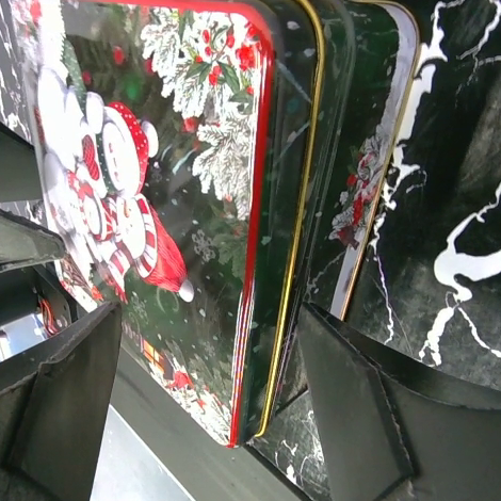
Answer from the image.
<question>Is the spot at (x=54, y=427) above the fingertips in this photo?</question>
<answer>No.</answer>
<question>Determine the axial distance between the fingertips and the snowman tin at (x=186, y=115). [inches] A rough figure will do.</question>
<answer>Roughly 1 in.</answer>
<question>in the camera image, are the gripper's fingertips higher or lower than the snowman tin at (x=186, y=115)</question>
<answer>Lower.</answer>
